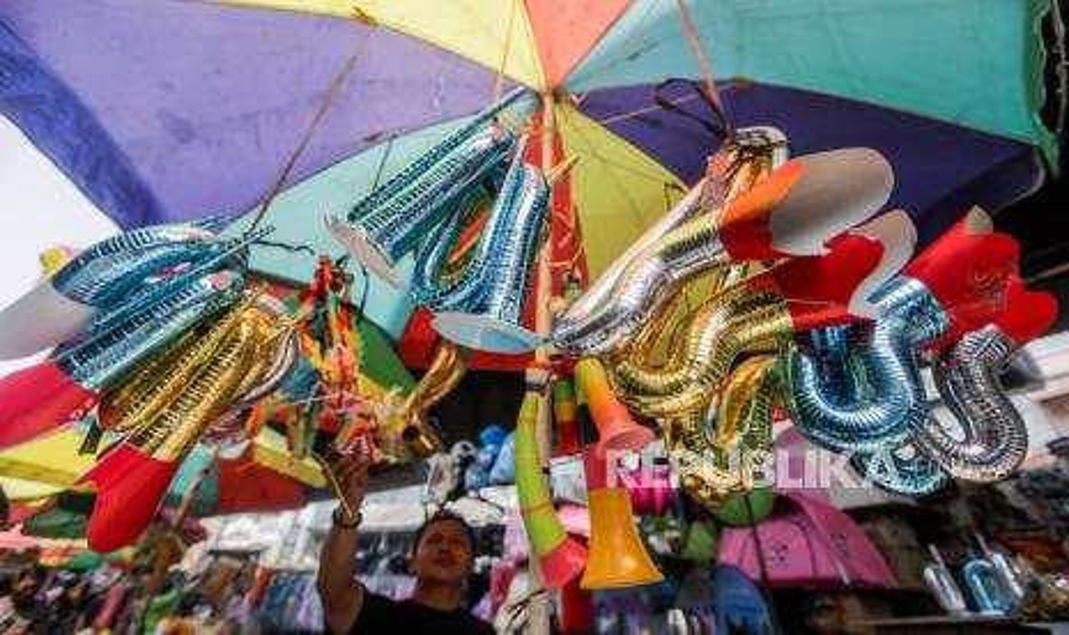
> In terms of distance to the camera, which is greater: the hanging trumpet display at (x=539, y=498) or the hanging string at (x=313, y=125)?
The hanging string
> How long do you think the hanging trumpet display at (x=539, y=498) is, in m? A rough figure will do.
0.32 m
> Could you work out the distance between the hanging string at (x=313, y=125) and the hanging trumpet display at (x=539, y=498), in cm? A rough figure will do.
74 cm
